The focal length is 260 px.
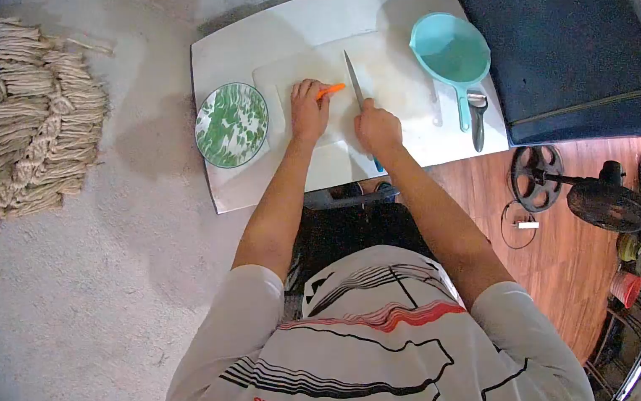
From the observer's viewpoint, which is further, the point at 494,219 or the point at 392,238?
the point at 494,219

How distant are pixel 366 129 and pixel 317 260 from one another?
0.317 m

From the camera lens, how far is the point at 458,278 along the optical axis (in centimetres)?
33.6

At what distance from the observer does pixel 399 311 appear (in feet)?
0.934

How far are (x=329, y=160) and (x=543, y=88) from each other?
26.44 inches

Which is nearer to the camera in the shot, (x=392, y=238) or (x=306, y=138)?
(x=306, y=138)

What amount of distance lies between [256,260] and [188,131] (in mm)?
486

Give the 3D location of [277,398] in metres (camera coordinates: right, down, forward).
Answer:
(-0.038, 0.164, 0.165)

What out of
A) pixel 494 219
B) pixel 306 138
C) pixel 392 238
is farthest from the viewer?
pixel 494 219

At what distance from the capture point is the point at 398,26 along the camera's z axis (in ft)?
1.698

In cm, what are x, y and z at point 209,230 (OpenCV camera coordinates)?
(-31.2, 8.2, 66.9)

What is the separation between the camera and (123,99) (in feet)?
1.373

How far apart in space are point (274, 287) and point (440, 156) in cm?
47.1

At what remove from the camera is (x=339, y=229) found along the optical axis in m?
0.604

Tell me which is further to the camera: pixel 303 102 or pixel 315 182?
pixel 315 182

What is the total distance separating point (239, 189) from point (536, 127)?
2.680ft

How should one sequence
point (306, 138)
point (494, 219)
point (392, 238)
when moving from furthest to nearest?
1. point (494, 219)
2. point (392, 238)
3. point (306, 138)

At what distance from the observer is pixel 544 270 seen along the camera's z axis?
4.006 feet

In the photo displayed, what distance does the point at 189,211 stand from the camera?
0.607 m

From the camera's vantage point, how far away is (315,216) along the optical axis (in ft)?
2.035

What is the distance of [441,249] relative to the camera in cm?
36.5

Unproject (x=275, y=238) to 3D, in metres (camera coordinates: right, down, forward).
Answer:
(-0.066, 0.055, 0.373)

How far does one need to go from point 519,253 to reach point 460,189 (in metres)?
0.634
